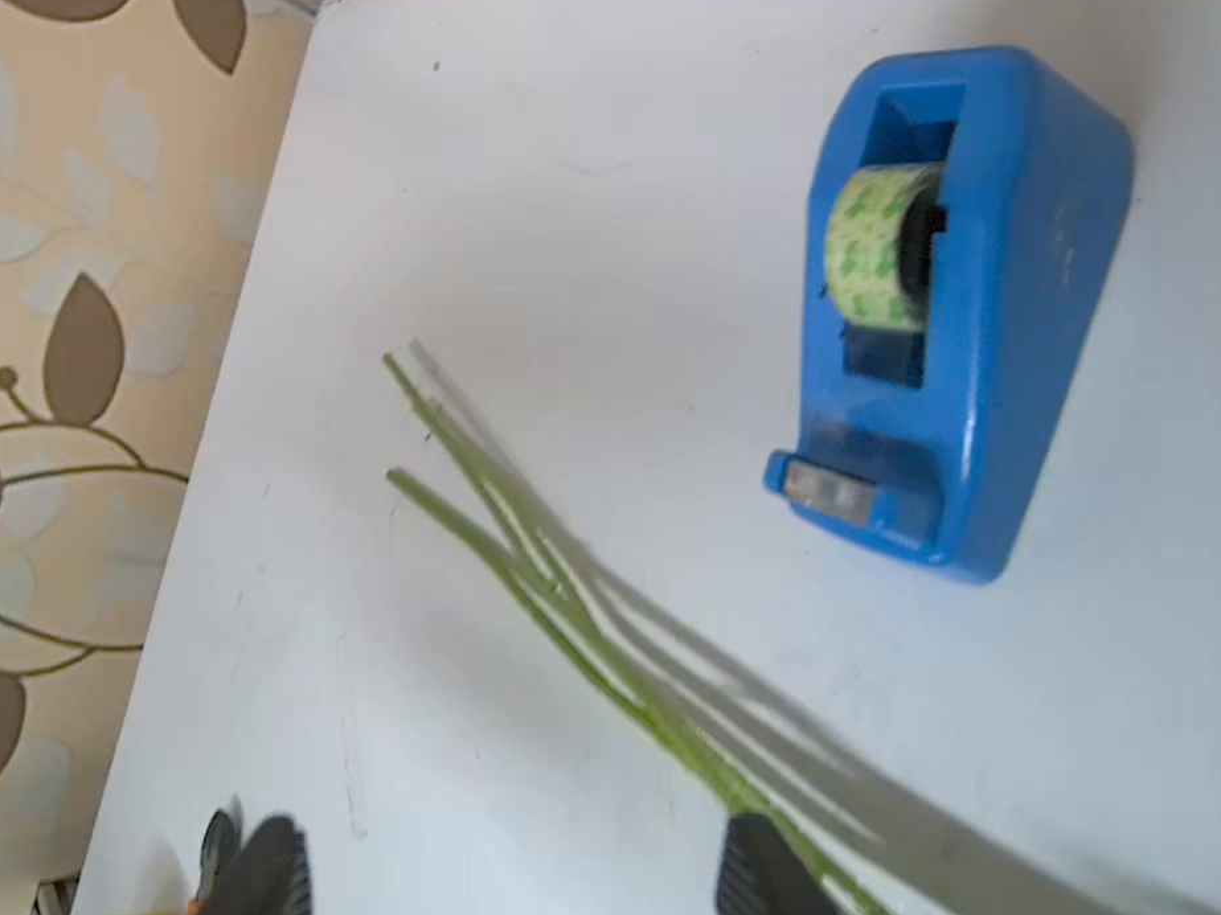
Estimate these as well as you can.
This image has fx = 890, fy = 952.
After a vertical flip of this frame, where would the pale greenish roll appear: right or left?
Right.

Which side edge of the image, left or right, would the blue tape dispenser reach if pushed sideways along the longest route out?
Left.

